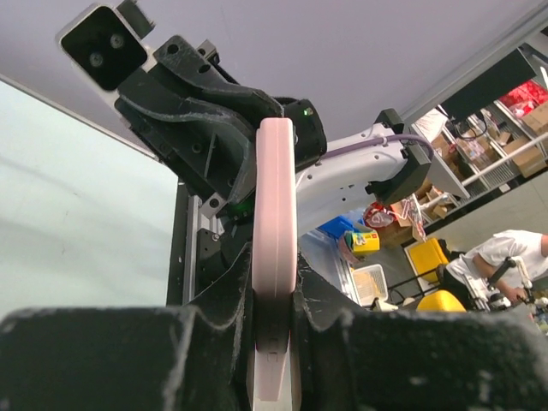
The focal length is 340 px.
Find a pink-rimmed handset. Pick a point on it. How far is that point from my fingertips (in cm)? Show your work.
Where the fingertips would meet: at (272, 248), depth: about 14.9 cm
Pink-rimmed handset: at (275, 224), depth: about 9.9 cm
Ahead = object depth - fingertip depth = 9.9 - 14.9 = -5.0 cm
Right of the fingertips: about 0.1 cm
Down from the fingertips: about -1.3 cm
Total distance = sqrt(ahead^2 + right^2 + down^2) = sqrt((-5.0)^2 + 0.1^2 + (-1.3)^2) = 5.2 cm
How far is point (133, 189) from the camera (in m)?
0.61
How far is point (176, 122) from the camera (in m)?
0.20
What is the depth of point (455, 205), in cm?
406.7
